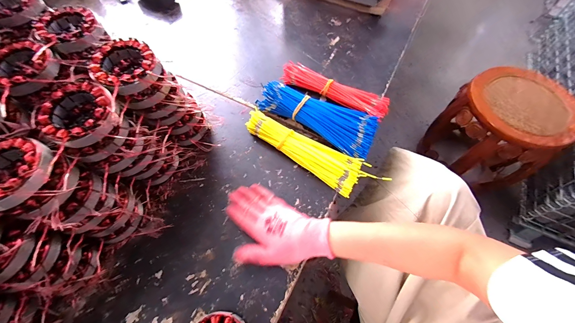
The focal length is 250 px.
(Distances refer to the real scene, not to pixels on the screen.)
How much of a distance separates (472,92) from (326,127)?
0.60 m

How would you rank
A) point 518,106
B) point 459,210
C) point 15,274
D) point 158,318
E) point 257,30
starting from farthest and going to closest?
point 518,106, point 257,30, point 459,210, point 158,318, point 15,274

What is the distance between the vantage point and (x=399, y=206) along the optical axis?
47.1 cm

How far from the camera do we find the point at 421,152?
106.4 centimetres

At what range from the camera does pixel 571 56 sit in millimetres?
921

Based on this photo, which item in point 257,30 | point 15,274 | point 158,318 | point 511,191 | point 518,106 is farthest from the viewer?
point 511,191

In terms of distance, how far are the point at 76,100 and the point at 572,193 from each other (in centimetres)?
115.0

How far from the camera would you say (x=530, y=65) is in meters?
1.16

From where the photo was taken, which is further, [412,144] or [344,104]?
[412,144]

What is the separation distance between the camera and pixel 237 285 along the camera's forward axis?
1.259 ft

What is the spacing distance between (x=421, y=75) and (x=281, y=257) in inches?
55.70

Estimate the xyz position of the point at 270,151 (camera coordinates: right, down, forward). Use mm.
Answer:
(-34, -19, 495)

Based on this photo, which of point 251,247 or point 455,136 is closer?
point 251,247

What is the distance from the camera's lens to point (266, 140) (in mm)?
491

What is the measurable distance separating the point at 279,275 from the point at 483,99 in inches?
31.76

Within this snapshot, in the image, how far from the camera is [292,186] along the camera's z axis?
18.06 inches

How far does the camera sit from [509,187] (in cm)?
102.9

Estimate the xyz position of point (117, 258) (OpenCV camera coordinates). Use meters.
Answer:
(-0.279, 0.160, 0.412)

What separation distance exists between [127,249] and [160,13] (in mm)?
644

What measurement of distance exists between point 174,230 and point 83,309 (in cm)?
16.3

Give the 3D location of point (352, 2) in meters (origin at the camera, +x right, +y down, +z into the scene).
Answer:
(0.185, -0.453, 0.712)

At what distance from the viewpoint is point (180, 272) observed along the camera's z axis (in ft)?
1.31

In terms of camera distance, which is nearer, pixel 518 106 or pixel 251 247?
pixel 251 247
